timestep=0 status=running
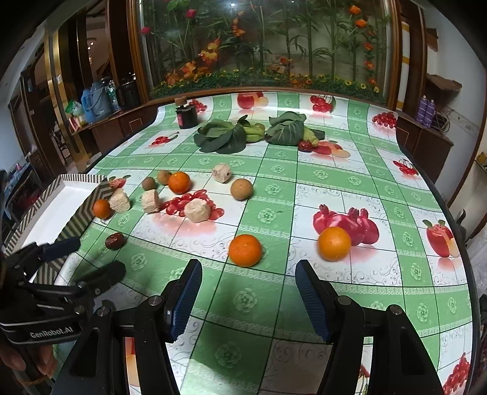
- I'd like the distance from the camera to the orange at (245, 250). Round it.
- 16cm or so.
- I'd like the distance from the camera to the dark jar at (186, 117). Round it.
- That's 43cm.
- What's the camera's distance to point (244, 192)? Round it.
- Depth: 22cm.
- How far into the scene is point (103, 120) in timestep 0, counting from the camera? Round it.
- Roughly 107cm from the viewpoint.
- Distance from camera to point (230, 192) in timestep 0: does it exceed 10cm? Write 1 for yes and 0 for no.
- 1
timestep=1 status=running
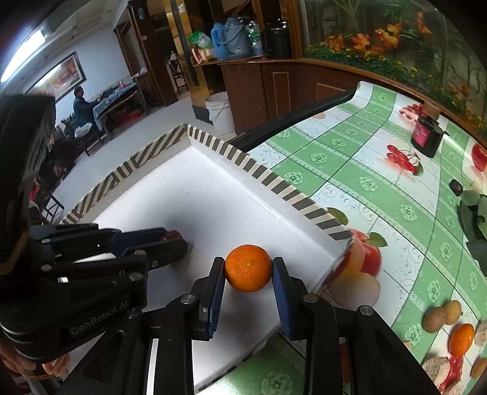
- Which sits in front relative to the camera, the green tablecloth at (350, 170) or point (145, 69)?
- It looks like the green tablecloth at (350, 170) is nearer.
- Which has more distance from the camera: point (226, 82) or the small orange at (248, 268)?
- I'd go with point (226, 82).
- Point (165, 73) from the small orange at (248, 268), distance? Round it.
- I'd say 382cm.
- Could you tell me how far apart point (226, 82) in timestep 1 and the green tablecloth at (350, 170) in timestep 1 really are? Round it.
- The distance is about 147cm.
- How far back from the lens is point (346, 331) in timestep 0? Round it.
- Around 5cm.
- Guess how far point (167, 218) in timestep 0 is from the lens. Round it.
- It's 23cm away.
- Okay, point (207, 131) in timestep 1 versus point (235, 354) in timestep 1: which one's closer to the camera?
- The nearer one is point (235, 354) in timestep 1.
